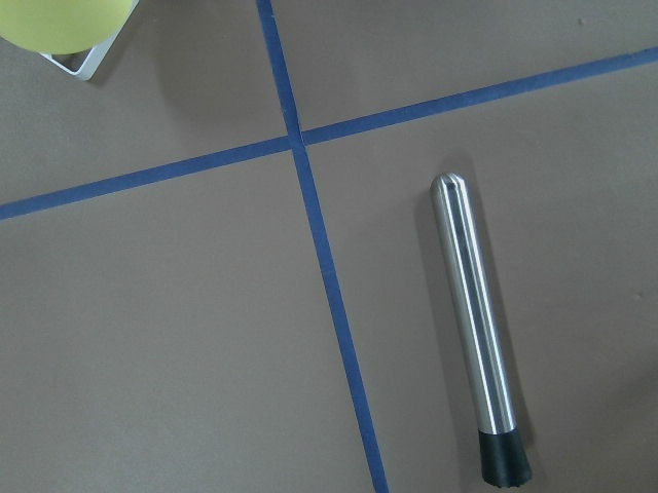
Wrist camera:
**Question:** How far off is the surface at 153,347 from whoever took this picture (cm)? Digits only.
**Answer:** 33.3

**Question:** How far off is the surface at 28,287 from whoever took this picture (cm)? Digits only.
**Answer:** 33.0

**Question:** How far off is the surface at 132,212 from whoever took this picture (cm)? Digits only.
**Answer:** 32.8

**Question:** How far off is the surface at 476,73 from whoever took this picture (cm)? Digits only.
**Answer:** 32.3

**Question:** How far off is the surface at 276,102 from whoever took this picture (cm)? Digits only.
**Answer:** 32.4

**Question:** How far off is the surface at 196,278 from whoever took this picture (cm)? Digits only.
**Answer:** 33.0

